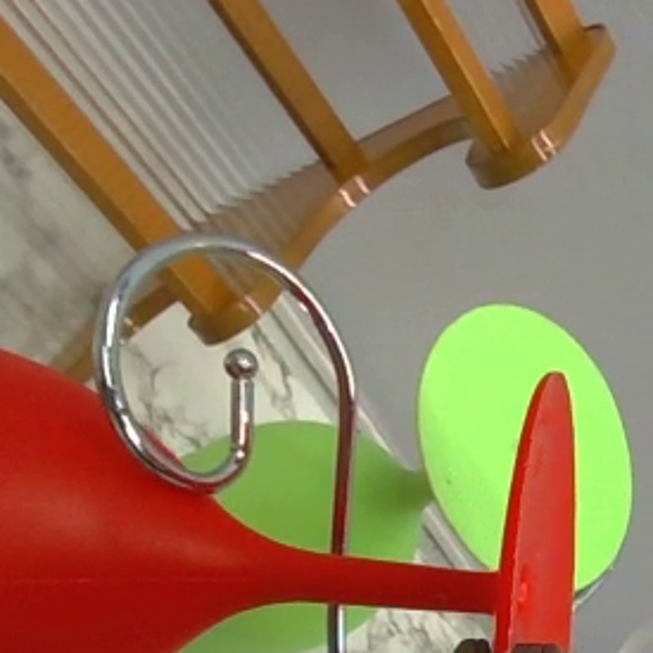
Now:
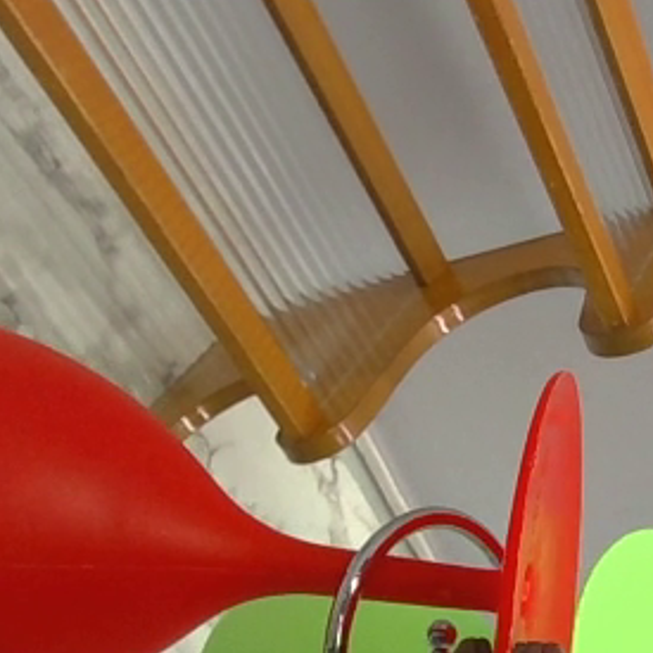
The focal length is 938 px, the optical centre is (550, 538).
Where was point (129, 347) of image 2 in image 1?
[54, 270]
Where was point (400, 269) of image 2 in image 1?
[310, 159]
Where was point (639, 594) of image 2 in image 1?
[502, 370]
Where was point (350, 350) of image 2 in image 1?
[260, 235]
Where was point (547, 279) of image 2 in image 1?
[443, 136]
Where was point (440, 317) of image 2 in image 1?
[344, 189]
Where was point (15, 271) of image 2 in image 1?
out of view
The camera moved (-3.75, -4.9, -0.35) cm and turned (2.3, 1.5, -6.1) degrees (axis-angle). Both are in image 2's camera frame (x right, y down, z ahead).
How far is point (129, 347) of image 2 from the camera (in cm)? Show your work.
Same point in image 1: (54, 270)
Lens distortion: too large to triangulate
Depth ≈ 49.5 cm
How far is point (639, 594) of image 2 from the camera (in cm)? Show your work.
Same point in image 1: (502, 370)
Lens distortion: small
Without the rotation = (502, 370) rotated by (-2.3, -1.5, 6.1) degrees = (494, 403)
Disparity in y = 403 - 594 = -191 px
Pixels from centre = 403 - 538 = -135 px
Depth = (focal length · move down - pixels from centre · move ahead) / disparity = (938 · (-4.9) - (-135) · (-0.35)) / (-191) = (-4596.2 - 47.25) / (-191) = -4643.45 / (-191) = 24.3 cm
